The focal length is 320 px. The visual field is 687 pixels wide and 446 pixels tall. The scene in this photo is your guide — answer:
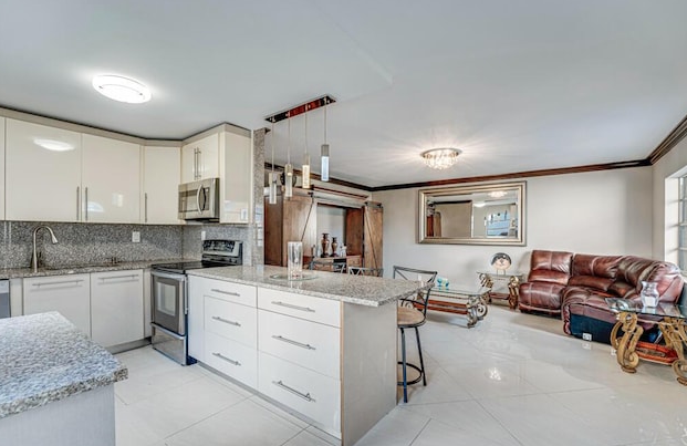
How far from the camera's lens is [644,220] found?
454 cm

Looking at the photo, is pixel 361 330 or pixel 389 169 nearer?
pixel 361 330

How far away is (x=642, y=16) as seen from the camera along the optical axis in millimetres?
1571

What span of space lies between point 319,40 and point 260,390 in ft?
7.32

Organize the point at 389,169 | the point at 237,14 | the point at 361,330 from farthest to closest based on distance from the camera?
the point at 389,169, the point at 361,330, the point at 237,14

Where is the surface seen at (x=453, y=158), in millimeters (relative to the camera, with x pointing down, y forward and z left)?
(-799, 3995, -1369)

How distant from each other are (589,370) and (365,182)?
453cm

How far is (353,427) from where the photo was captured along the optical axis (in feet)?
5.89

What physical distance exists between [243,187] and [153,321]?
5.26ft

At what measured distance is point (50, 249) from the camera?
121 inches

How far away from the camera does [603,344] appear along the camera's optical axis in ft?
11.3

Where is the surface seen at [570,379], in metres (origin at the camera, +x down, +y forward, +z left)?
(1.29, 2.62, -1.87)

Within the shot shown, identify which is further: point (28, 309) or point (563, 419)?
point (28, 309)

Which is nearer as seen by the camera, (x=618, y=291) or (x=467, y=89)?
(x=467, y=89)

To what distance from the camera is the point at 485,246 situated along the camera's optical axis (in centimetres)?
568

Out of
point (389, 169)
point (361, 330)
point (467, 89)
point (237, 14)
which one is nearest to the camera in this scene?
point (237, 14)

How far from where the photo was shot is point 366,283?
2146mm

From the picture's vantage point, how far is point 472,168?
5.01 meters

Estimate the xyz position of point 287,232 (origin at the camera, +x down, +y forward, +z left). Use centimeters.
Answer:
(13, 409, 73)

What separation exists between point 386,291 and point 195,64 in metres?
1.80

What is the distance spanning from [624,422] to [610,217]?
3.74 m

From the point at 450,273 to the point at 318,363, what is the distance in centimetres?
470

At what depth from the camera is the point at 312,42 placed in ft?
5.65
